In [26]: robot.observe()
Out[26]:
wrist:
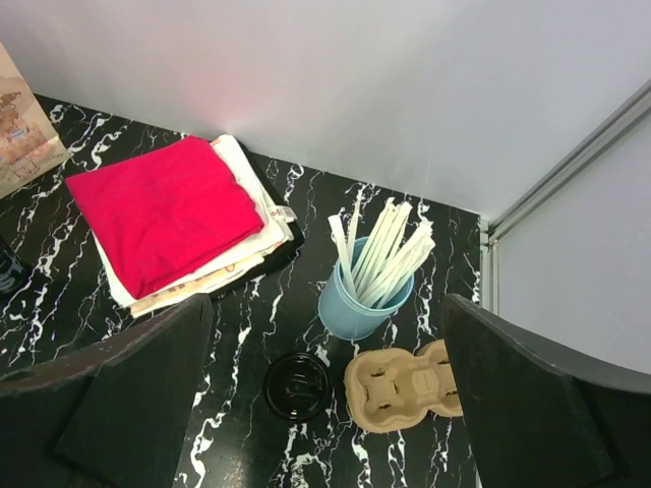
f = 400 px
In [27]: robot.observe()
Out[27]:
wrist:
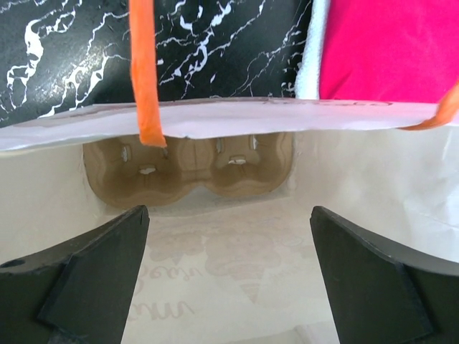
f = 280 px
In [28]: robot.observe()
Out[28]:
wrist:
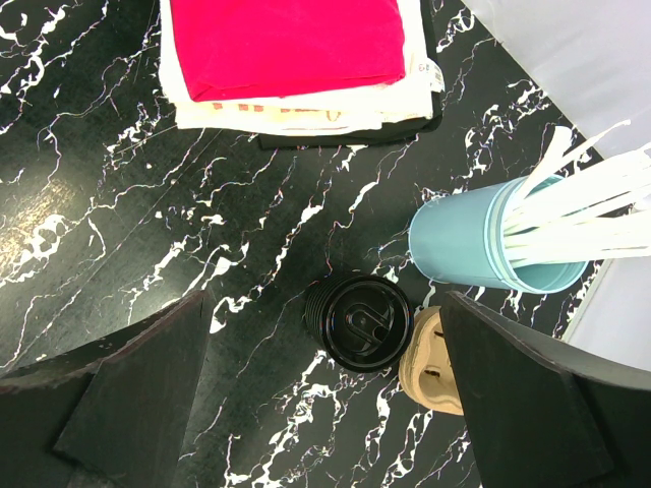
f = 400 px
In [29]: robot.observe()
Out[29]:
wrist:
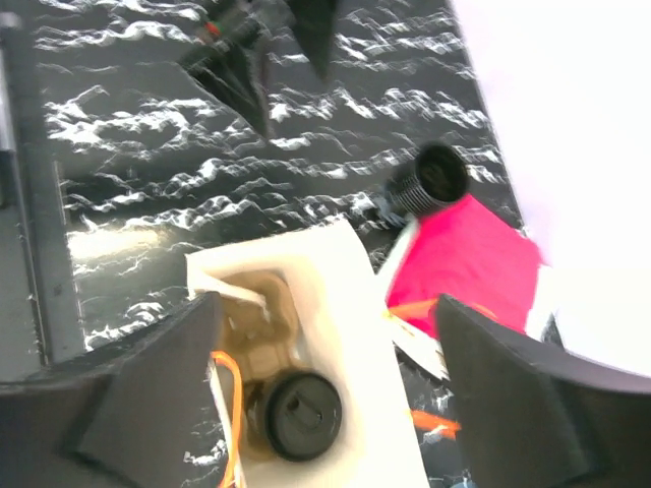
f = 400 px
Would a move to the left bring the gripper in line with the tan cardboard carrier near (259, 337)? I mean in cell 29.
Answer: yes
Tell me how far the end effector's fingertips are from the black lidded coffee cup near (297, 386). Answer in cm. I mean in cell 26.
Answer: 41 centimetres
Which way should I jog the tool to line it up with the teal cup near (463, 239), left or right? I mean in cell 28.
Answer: right
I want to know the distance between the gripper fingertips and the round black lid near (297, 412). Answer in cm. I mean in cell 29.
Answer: 28 centimetres
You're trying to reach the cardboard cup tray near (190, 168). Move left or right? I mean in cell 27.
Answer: left
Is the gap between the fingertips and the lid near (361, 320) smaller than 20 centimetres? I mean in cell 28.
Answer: no
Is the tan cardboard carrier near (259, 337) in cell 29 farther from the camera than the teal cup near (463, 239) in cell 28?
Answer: yes
